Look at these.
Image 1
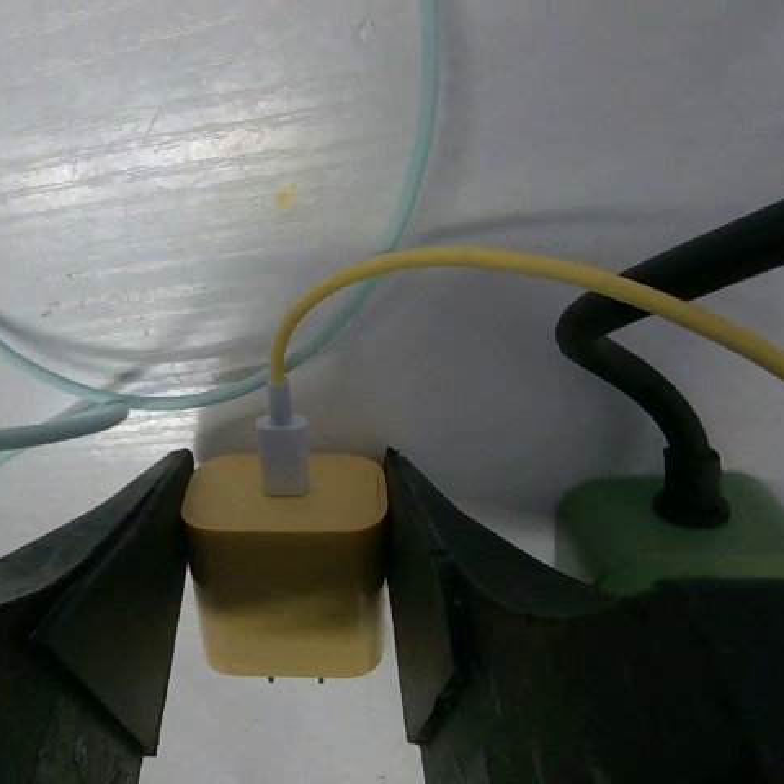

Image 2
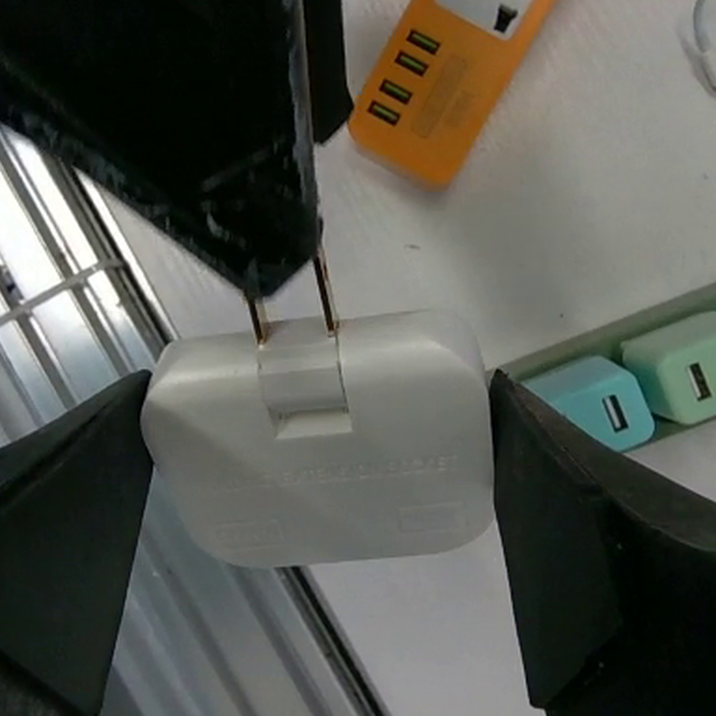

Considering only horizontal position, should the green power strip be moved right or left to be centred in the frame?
left
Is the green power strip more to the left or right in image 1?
right
